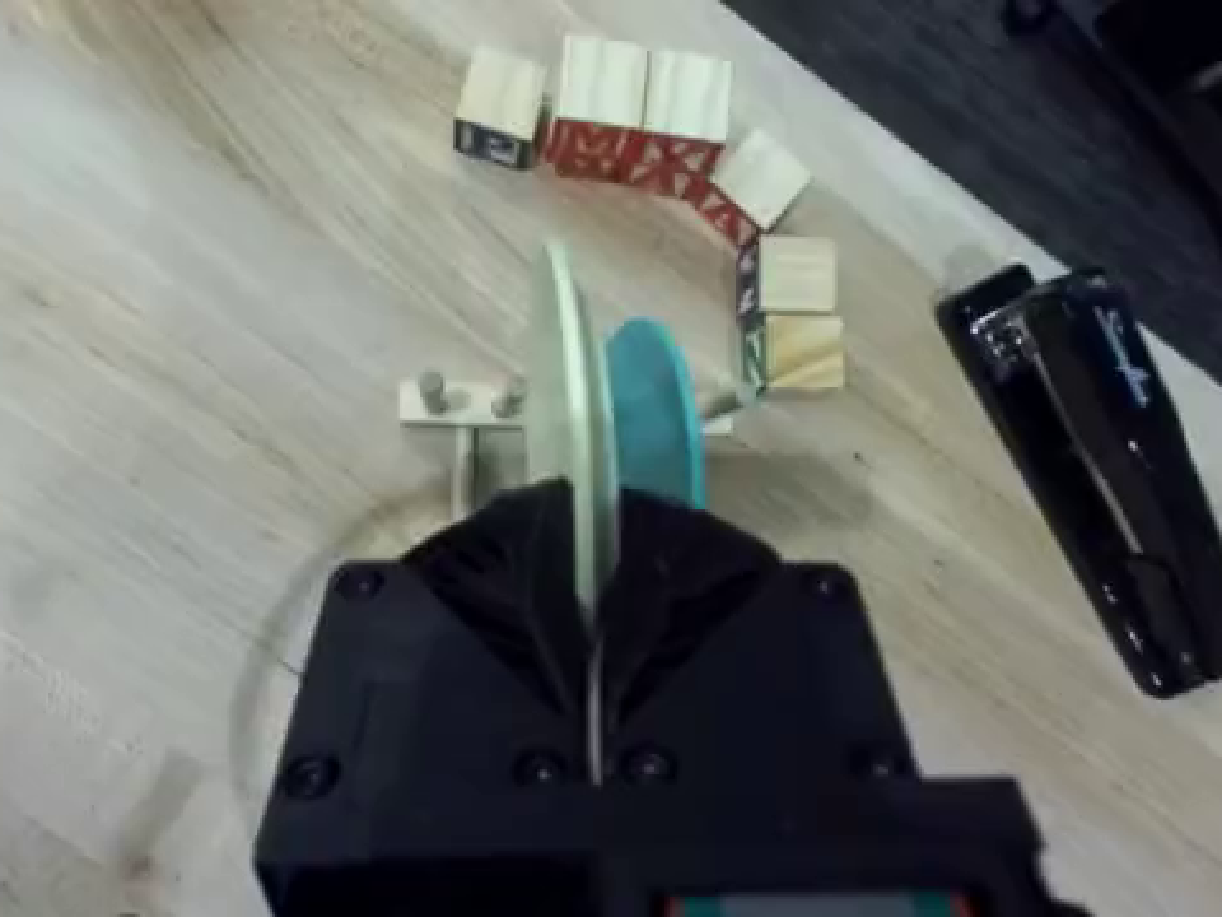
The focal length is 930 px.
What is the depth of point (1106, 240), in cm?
136.4
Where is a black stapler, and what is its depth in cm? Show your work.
Position in the image: (1106, 485)
Edge pixels: (1042, 511), (1185, 433)
Size in pixels = sqrt((1185 - 1042)^2 + (511 - 433)^2) = 163 px
Real size: about 6.3 cm
Distance = focal length * real size / size in pixels = 930 * 6.3 / 163 = 35.9 cm
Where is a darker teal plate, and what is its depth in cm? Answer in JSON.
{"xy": [655, 419], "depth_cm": 27.2}
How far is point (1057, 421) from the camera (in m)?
0.371
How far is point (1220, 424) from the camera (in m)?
0.402
